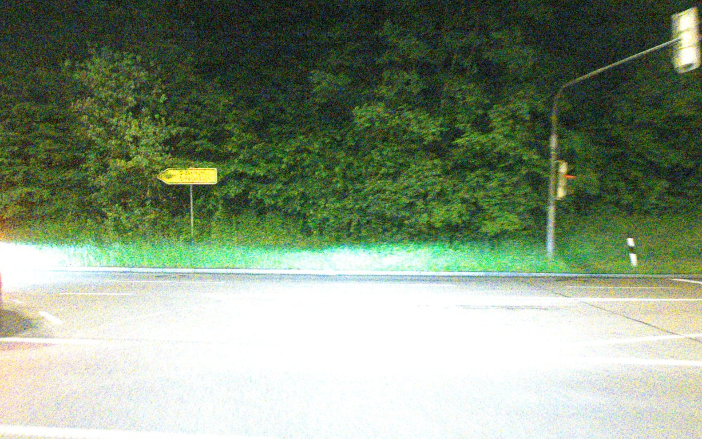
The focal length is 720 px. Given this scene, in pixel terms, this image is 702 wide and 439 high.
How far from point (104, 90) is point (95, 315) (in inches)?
485

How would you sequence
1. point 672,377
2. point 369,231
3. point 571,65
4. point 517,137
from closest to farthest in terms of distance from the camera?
point 672,377 → point 517,137 → point 369,231 → point 571,65

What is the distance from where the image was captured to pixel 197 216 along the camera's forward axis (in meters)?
25.4

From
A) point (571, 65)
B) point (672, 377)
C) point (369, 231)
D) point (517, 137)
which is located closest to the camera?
point (672, 377)

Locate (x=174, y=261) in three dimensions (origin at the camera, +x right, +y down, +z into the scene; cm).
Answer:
(-557, 126, 2264)

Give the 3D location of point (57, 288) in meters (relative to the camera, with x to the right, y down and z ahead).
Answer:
(-6.96, 1.55, 17.08)

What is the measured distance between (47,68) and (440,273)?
650 inches

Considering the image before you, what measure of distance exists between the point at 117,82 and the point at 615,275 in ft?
58.2

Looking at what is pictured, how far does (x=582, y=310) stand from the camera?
13208 mm

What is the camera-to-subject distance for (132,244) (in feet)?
79.1

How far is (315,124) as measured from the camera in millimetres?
26583

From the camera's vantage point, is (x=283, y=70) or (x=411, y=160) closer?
(x=411, y=160)

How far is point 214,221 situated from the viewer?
25016mm

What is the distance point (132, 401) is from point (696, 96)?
24.2m

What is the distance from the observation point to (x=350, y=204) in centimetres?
2423

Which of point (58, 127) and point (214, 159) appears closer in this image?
point (214, 159)

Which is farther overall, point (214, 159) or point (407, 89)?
point (407, 89)

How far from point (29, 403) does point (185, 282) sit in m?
12.5

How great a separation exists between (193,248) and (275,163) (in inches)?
169

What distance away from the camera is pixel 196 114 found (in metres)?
24.8

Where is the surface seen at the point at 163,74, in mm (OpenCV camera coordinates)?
(-6410, -4703, 24617)

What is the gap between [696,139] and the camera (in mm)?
25924

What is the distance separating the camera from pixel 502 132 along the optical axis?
73.6 feet
